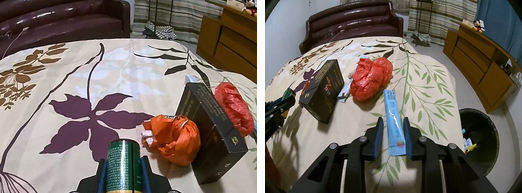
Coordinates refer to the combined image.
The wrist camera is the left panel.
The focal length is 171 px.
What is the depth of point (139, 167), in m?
0.108
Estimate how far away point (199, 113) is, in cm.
14.1
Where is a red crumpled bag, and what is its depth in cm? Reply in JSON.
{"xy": [233, 104], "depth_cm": 16.4}
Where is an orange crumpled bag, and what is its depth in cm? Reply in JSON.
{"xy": [173, 140], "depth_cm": 14.1}
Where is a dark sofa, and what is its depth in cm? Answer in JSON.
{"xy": [43, 15], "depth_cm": 144.8}
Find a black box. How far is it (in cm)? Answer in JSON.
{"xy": [209, 129], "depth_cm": 12.7}
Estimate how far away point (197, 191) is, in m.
0.137
